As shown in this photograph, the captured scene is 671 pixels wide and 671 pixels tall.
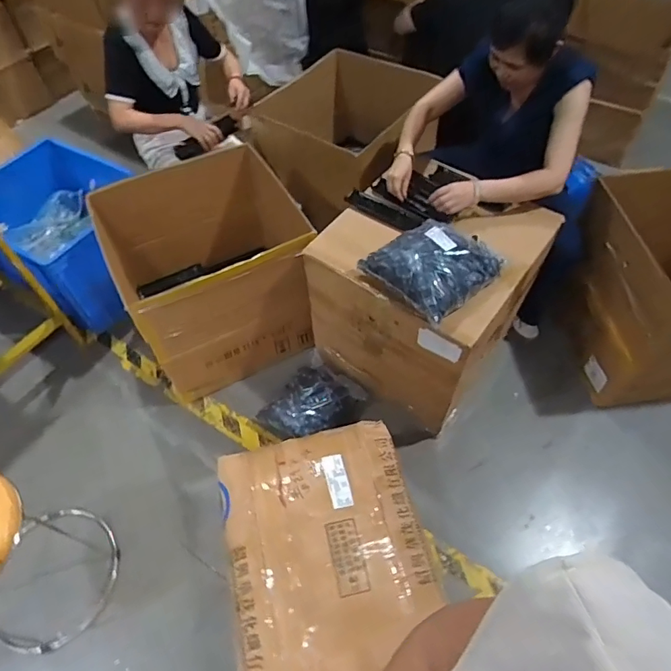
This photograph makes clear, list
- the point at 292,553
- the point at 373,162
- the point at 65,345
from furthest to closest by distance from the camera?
the point at 65,345 > the point at 373,162 > the point at 292,553

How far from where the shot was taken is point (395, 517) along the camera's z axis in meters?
1.188

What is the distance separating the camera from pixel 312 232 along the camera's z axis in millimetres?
1375

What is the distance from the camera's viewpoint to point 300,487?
3.939 feet

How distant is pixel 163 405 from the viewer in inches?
66.17

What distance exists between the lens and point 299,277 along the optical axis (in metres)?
1.455

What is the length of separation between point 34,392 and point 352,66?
1.764 m

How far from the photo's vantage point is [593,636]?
198 mm

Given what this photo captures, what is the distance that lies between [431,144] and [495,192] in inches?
29.76

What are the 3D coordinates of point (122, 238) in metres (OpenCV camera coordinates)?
(-0.735, -0.333, 1.646)

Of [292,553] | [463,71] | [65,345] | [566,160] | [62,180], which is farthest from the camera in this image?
[62,180]

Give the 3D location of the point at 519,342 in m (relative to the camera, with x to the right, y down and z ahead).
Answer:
(0.677, 0.026, 1.754)

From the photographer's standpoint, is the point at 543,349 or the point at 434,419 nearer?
the point at 434,419

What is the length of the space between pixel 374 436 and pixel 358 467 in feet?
0.336

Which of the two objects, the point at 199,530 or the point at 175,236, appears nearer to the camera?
the point at 199,530

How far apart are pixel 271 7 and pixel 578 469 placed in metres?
2.151

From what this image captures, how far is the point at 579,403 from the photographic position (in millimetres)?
1655

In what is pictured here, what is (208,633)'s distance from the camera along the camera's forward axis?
1285 millimetres

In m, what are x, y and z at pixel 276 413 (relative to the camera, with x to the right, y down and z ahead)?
(-0.185, 0.245, 1.502)

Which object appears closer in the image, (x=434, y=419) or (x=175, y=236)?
(x=434, y=419)

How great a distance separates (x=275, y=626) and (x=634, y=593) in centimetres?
100.9

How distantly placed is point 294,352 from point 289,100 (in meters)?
1.294

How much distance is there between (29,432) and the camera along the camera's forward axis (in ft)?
5.355
